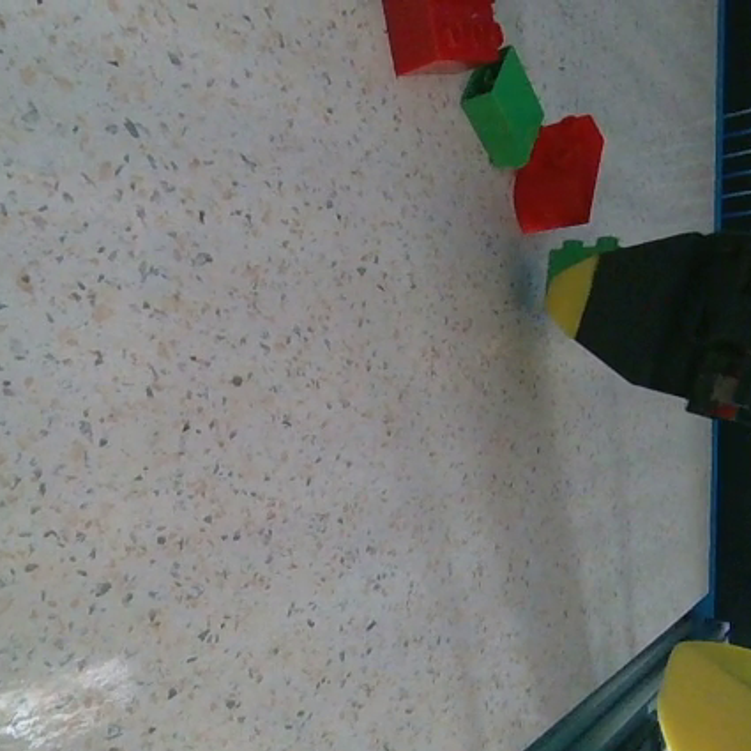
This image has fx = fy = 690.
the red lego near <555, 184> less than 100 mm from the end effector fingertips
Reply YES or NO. NO
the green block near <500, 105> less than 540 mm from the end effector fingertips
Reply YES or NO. YES
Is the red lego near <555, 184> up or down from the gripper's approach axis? up
